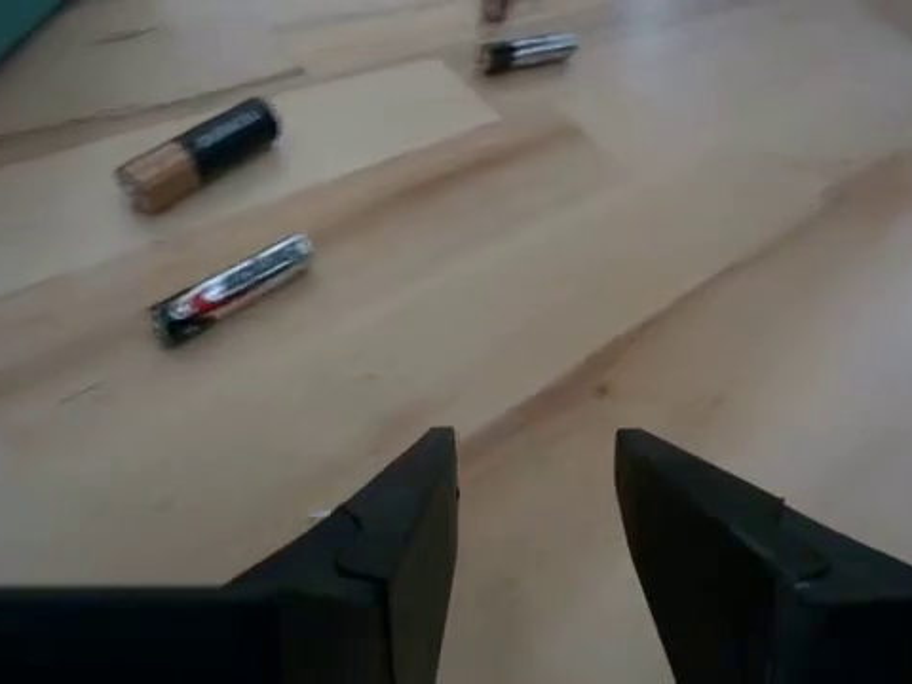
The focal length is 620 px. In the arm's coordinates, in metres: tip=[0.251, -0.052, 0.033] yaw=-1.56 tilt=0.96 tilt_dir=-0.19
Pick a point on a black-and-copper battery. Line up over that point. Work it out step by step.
Black-and-copper battery: pixel (164, 173)
Going straight down, the gripper lands at: (472, 527)
Error right in the picture ≈ -0.090 m
Error up in the picture ≈ 0.088 m
Picture right, in the arm's axes = (cos(yaw), sin(yaw)) = (cos(-1.56), sin(-1.56)) = (0.011, -1.000)
Picture up, in the arm's axes = (-sin(yaw), cos(yaw)) = (1.000, 0.011)
Move = error right * picture right + error up * picture up = -0.090 * (0.011, -1.000) + 0.088 * (1.000, 0.011) = (0.087, 0.091) m
New position = tip + move = (0.251, -0.052) + (0.087, 0.091) = (0.338, 0.039) m
Distance to move = sqrt(0.087^2 + 0.091^2) = 0.126 m
Lined up before moving (within 0.02 m)? 0.126 >= 0.02, so no
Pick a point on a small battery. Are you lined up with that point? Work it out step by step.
Small battery: pixel (506, 56)
Going straight down, the gripper lands at: (472, 527)
Error right in the picture ≈ 0.010 m
Error up in the picture ≈ 0.181 m
Picture right, in the arm's axes = (cos(yaw), sin(yaw)) = (cos(-1.56), sin(-1.56)) = (0.011, -1.000)
Picture up, in the arm's axes = (-sin(yaw), cos(yaw)) = (1.000, 0.011)
Move = error right * picture right + error up * picture up = 0.010 * (0.011, -1.000) + 0.181 * (1.000, 0.011) = (0.181, -0.008) m
New position = tip + move = (0.251, -0.052) + (0.181, -0.008) = (0.432, -0.060) m
Distance to move = sqrt(0.181^2 + (-0.008)^2) = 0.181 m
Lined up (within 0.02 m)? 0.181 >= 0.02, so no
